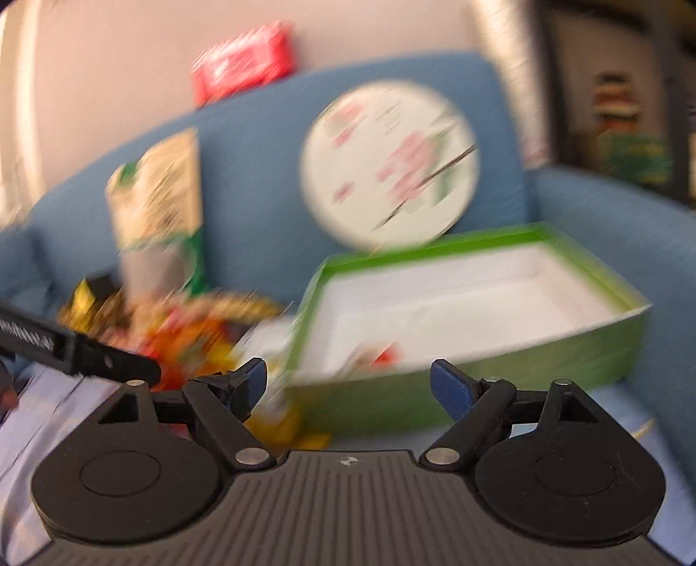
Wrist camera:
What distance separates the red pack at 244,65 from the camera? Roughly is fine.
388 millimetres
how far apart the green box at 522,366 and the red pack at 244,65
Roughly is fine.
512 millimetres
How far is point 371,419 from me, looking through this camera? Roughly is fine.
217 millimetres
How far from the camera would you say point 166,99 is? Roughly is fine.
456 millimetres
